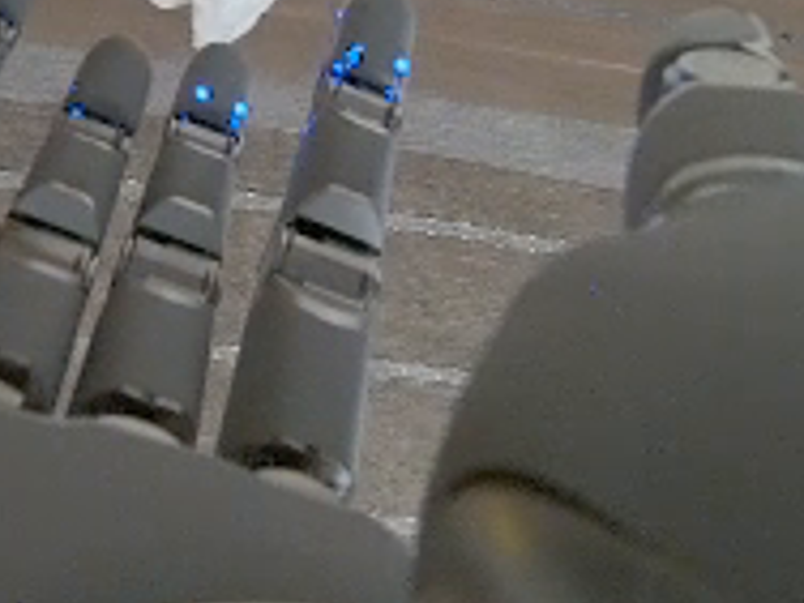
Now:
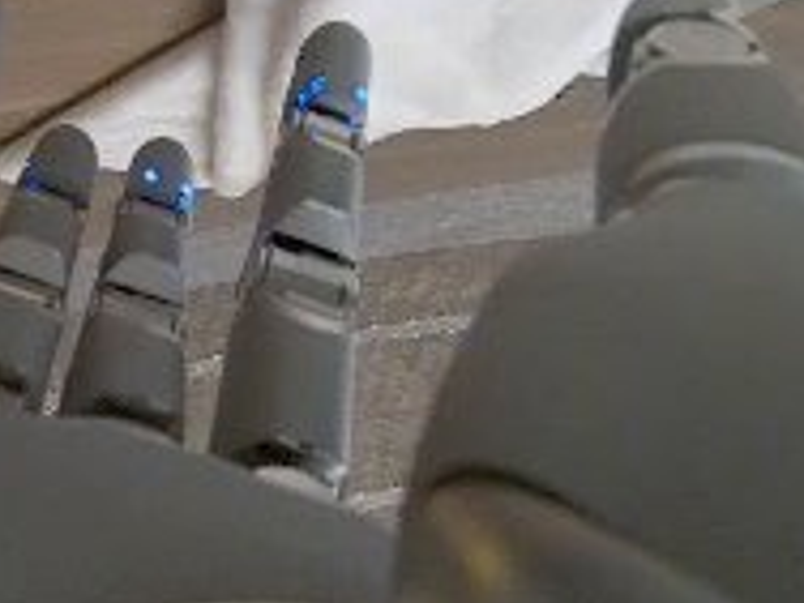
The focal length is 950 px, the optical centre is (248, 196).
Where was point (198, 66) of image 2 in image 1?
out of view
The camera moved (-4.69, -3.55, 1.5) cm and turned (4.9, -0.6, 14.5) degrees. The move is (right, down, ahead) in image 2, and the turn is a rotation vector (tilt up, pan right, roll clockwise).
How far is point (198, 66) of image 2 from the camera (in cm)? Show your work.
Same point in image 1: out of view, so can't triangulate
Estimated depth ≈ 31.7 cm
